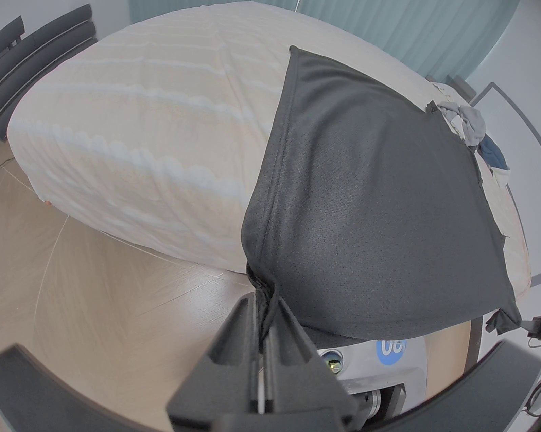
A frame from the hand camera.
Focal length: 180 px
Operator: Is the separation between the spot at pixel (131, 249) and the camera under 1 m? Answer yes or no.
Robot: Yes.
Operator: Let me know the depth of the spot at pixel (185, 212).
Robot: ~0.154 m.
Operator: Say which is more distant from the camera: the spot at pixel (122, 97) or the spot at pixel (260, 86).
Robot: The spot at pixel (260, 86).
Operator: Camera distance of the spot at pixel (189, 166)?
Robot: ~0.129 m.
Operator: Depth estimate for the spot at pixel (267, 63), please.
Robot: ~0.213 m.
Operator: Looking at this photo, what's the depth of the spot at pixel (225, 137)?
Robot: ~0.139 m.
